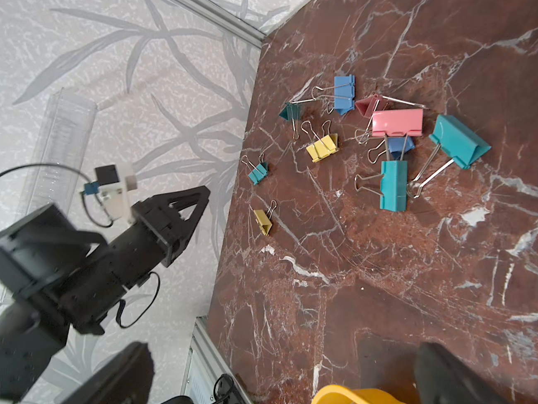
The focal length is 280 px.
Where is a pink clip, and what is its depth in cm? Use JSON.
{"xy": [400, 122], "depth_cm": 30.4}
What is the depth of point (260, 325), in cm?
49.8
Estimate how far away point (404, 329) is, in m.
0.28
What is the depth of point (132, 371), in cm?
8.4
